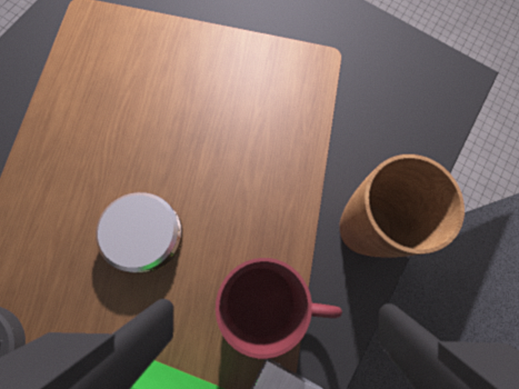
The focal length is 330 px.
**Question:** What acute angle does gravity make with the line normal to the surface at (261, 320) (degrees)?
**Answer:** 0 deg

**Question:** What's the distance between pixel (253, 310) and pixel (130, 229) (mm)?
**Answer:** 158 mm

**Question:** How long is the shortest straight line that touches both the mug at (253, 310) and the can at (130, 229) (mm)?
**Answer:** 69 mm

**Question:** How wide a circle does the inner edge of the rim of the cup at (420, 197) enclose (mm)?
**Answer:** 80 mm

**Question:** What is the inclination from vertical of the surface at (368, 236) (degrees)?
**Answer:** 2 deg

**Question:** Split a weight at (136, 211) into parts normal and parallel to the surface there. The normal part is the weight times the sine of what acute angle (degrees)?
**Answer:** 90 deg

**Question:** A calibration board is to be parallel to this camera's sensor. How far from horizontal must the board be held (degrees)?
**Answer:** 16 deg

